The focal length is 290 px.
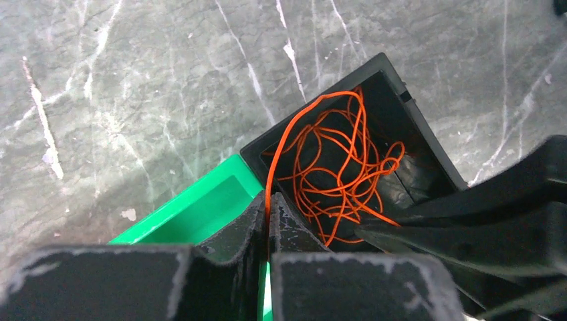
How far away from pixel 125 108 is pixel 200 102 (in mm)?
65

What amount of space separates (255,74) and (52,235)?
22.8 cm

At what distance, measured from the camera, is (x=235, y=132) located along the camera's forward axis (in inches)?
10.40

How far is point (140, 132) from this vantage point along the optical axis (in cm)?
25.4

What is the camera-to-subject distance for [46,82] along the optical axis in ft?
0.80

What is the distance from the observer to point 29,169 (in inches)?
9.64

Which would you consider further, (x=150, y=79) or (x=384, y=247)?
(x=150, y=79)

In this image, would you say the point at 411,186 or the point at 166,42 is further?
the point at 411,186

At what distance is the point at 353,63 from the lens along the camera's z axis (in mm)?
274

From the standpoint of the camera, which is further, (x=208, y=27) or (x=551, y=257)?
(x=208, y=27)

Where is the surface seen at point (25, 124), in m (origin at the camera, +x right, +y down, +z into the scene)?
(-0.219, -0.032, 0.243)

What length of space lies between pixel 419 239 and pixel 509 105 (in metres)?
0.25

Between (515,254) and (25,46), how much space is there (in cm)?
35.2

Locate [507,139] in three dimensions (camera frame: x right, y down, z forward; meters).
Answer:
(0.234, -0.024, 0.298)

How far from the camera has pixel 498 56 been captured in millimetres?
292

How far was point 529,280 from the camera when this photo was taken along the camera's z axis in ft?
0.35

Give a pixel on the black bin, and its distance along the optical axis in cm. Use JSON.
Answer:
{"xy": [428, 157], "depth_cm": 21.5}

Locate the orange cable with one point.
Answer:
(340, 170)

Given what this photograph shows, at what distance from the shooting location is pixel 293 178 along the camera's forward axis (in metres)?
0.27
